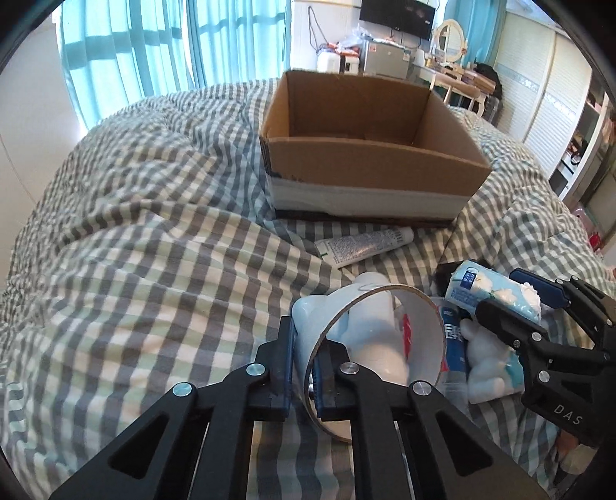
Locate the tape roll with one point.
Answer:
(375, 357)

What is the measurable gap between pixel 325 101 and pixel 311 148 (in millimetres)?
190

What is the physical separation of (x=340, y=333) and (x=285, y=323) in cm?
3.6

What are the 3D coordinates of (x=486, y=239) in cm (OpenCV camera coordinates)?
(22.1, -2.9, 21.4)

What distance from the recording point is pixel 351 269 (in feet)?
0.728

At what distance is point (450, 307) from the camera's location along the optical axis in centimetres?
15.2

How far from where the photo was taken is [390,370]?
0.358ft

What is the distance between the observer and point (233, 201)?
247 millimetres

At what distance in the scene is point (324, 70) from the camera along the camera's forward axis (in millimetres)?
1413

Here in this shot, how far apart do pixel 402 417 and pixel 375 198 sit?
0.620 ft

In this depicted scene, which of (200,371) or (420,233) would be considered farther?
(420,233)

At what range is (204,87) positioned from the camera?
48.7cm

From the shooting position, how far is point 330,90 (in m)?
0.265

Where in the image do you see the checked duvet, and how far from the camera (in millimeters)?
(153,269), 128 millimeters

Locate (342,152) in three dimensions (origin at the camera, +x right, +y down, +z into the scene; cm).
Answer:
(3.4, -8.6, 16.6)

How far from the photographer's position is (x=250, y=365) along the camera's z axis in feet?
0.262

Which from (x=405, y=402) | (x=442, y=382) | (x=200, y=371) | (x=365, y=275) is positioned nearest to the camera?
(x=405, y=402)

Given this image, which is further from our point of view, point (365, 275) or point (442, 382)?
point (365, 275)

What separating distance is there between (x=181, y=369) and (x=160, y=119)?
44.5 centimetres
